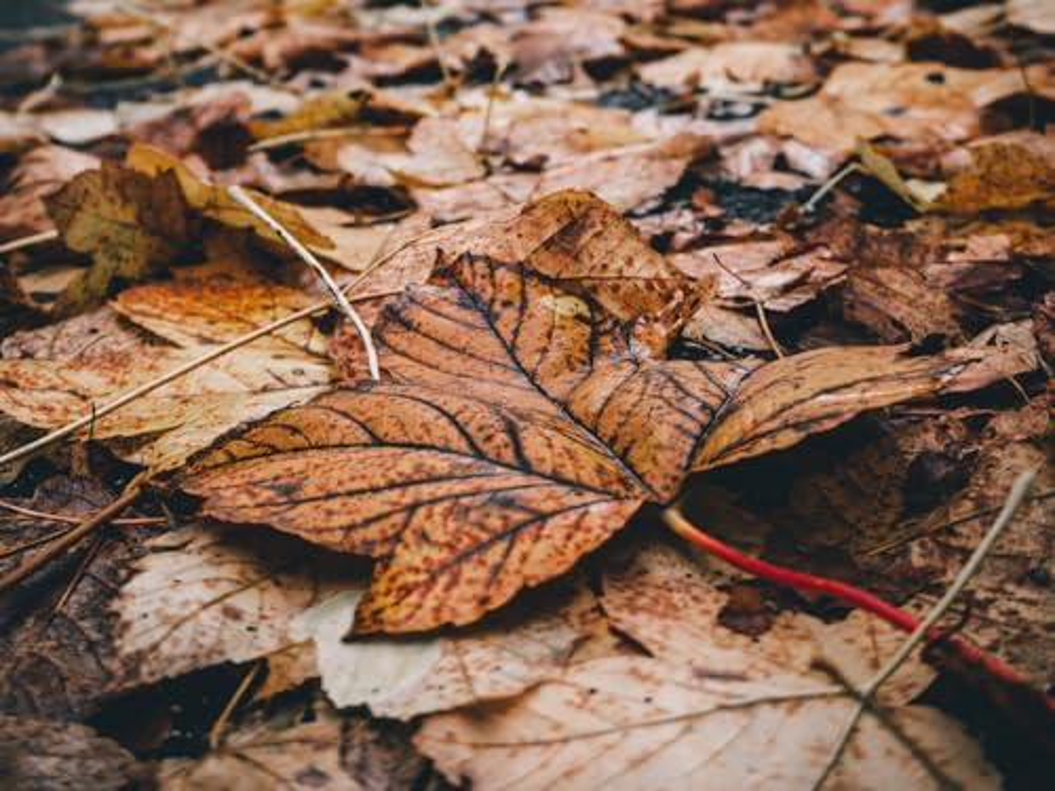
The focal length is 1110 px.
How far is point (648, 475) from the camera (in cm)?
18.4
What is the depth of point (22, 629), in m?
0.188
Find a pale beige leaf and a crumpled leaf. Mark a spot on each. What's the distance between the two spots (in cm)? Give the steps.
Pale beige leaf: at (707, 646), depth ≈ 17.4 cm
Crumpled leaf: at (515, 437), depth ≈ 18.9 cm
Gap across the image ≈ 4.4 cm
Depth gap = 18.9 - 17.4 = 1.5 cm
Total distance = √(gap across the image² + depth gap²) = √(4.4² + 1.5²) = 4.6 cm
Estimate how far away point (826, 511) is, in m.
0.194
